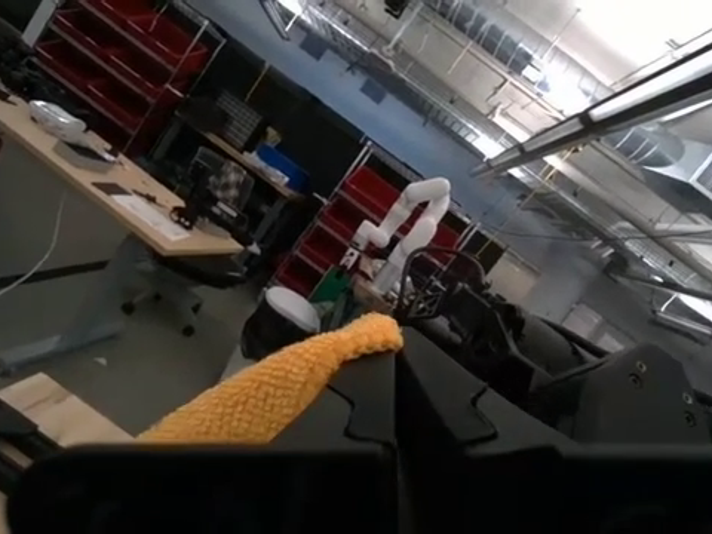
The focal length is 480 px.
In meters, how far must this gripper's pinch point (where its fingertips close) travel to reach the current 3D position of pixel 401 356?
0.021

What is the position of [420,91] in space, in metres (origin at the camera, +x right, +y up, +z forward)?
(0.581, 1.585, 4.341)

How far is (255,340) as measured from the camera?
256.6 cm

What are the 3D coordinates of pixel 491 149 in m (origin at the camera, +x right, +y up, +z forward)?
(1.270, 1.104, 4.505)

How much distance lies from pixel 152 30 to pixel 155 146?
1.009 m

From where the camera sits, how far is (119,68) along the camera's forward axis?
4.020 metres

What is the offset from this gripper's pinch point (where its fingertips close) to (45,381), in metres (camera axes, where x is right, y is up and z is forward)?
(-0.454, -0.144, 0.568)

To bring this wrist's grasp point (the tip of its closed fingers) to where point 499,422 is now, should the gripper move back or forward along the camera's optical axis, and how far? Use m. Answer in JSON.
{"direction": "back", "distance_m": 0.046}

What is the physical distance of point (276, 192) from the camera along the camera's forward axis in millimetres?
4090

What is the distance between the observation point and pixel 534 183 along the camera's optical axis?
4629 millimetres

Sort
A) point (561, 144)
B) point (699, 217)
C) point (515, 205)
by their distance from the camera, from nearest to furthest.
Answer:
1. point (561, 144)
2. point (699, 217)
3. point (515, 205)

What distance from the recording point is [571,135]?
9.236ft

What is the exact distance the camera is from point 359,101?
454.9 cm

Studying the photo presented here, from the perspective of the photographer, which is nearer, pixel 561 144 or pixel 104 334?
pixel 104 334

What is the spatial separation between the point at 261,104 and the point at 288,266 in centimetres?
150.1

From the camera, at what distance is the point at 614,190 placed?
4.157m

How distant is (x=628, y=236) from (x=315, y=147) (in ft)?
10.164

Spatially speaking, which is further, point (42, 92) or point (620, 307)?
point (620, 307)

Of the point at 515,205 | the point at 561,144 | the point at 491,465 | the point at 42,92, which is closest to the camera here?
the point at 491,465

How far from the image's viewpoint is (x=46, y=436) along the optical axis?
0.573 m

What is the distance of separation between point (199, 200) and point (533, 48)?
2.594m

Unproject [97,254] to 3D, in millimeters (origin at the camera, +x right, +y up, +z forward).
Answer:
(-1706, 83, 3144)

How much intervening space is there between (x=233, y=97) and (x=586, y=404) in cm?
454.1

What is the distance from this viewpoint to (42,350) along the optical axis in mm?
1990

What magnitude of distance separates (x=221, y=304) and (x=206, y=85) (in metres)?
2.099

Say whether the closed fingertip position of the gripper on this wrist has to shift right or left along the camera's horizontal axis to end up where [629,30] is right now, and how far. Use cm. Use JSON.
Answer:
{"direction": "right", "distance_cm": 159.6}

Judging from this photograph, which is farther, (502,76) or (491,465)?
(502,76)
